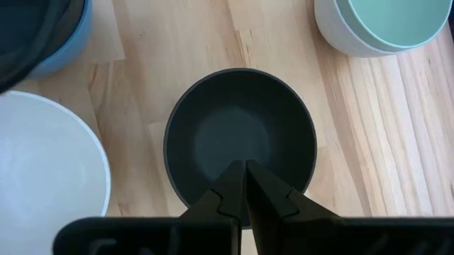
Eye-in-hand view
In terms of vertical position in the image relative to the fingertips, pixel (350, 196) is further down.
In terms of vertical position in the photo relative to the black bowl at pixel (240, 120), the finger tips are further down.
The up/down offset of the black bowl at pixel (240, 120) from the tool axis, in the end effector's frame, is 2.9 centimeters down.
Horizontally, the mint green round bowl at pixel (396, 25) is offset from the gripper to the right.
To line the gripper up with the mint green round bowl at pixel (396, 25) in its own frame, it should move 21.2 centimeters to the right and 7.9 centimeters up.
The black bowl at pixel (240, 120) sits 27.1 centimeters from the camera.
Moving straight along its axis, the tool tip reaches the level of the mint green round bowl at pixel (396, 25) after 23.0 centimeters.
